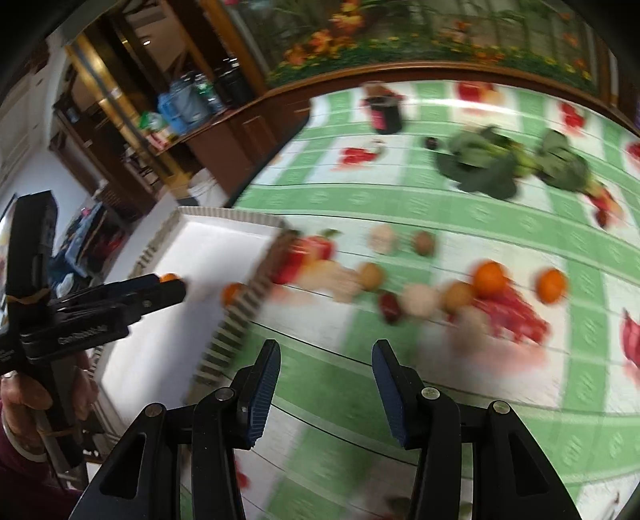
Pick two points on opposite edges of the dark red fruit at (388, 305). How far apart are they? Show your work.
Physical size: about 2.7 cm
Opposite edges: (382, 291), (396, 323)
Apparent size = sqrt((396 - 382)^2 + (323 - 291)^2) = 35 px
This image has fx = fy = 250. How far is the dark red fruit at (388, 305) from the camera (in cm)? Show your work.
Distance = focal length * physical size / apparent size = 250 * 2.7 / 35 = 19.3 cm
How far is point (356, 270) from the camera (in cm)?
22.4
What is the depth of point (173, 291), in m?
0.158
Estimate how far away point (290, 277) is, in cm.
25.0
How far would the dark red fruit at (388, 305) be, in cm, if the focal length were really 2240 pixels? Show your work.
Distance = focal length * physical size / apparent size = 2240 * 2.7 / 35 = 172.8 cm
